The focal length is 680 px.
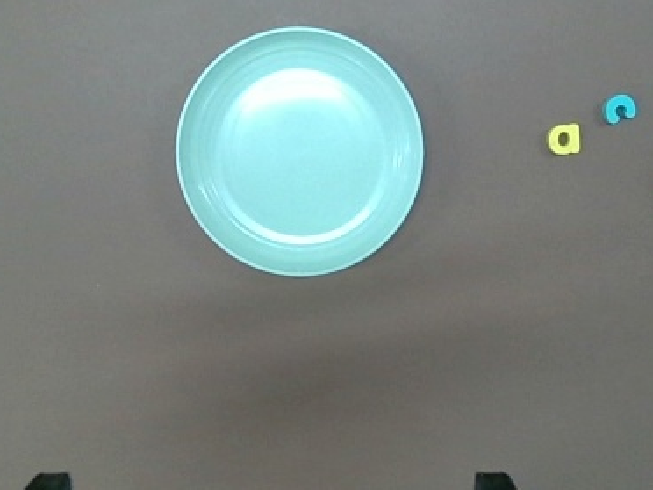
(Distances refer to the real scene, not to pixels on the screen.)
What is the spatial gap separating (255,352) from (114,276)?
0.451 feet

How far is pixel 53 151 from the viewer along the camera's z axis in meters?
0.565

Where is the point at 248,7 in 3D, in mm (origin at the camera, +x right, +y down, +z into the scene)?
(-63, -192, 546)

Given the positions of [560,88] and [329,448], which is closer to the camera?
[560,88]

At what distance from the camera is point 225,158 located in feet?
1.833

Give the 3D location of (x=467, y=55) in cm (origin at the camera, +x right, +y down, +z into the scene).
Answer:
(11.5, -15.5, 55.3)

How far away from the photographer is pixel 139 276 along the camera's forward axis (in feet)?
1.915

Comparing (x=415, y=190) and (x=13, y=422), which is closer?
(x=415, y=190)

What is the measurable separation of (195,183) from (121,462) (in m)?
0.266

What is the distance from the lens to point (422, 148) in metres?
0.542

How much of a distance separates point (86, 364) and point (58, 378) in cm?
2.9

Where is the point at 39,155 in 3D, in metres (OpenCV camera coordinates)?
(-0.241, -0.075, 0.565)

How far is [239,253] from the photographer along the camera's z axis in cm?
55.8

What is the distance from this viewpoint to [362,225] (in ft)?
1.854

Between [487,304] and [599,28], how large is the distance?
245 millimetres

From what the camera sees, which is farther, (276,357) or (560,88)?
(276,357)

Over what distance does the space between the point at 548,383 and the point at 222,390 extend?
28.7 cm

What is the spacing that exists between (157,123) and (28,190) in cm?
12.4

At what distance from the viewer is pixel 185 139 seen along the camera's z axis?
54.2cm

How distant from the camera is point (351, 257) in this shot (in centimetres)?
56.1

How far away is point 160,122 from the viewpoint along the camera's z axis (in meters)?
0.561
